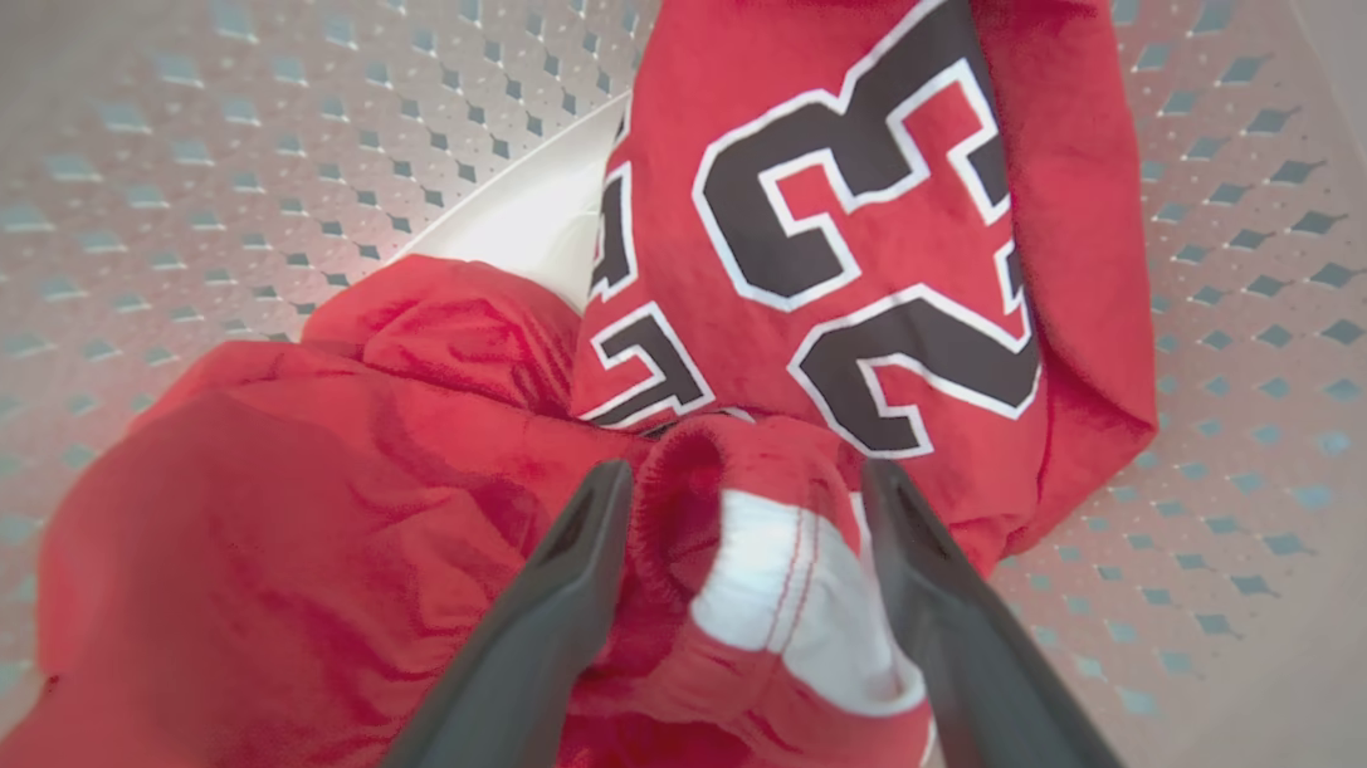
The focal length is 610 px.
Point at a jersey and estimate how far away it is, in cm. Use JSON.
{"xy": [868, 226], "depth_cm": 12.7}
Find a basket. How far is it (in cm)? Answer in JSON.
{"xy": [1284, 441], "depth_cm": 14.1}
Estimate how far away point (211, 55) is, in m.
0.101
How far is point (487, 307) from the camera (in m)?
0.170
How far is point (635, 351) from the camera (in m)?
0.144
